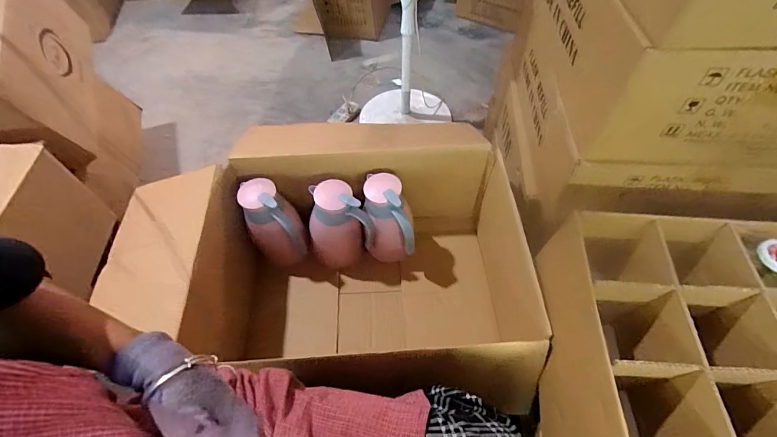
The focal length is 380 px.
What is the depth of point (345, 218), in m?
0.884
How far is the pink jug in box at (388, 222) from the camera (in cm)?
95.8
